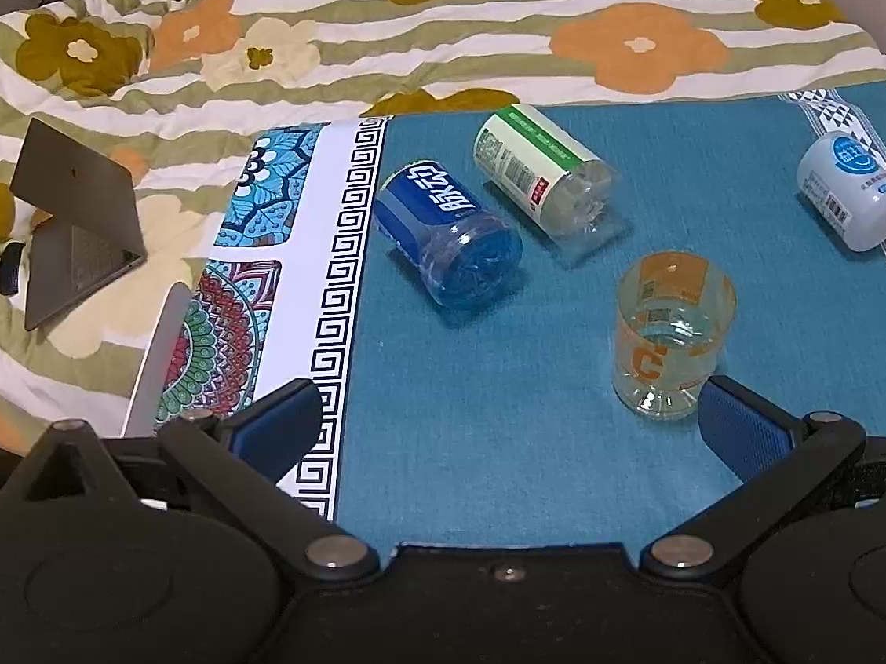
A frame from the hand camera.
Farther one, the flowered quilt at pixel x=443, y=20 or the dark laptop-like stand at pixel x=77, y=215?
flowered quilt

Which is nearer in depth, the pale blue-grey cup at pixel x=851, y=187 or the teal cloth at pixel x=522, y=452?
teal cloth

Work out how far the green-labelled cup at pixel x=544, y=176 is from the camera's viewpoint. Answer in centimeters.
37.5

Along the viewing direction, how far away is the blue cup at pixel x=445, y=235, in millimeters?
341

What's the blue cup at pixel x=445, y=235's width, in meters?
0.056

